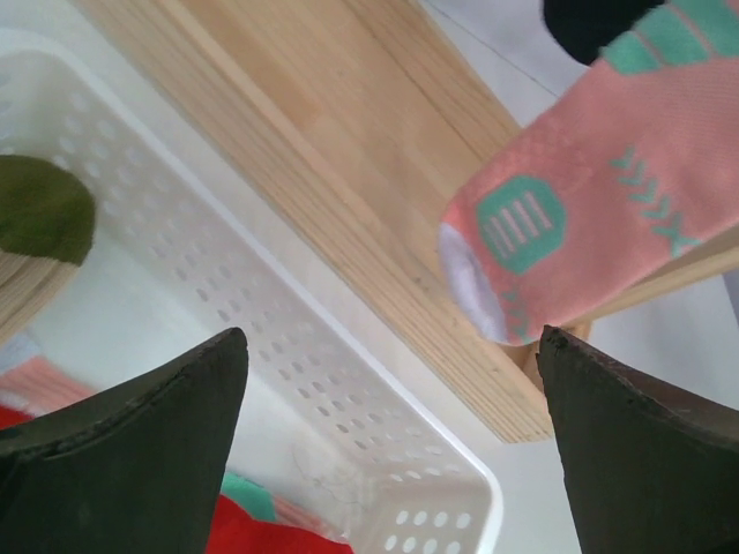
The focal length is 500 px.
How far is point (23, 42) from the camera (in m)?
0.184
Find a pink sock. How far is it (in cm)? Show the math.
Position in the image: (656, 196)
Edges: (612, 42), (714, 236)
Apparent span = sqrt((714 - 612)^2 + (236 - 42)^2) = 219 px
Real span ≈ 8.8 cm
Depth = focal length * real span / apparent span = 500 * 8.8 / 219 = 20.1 cm
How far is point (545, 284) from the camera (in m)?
0.247
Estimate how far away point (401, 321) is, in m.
0.339
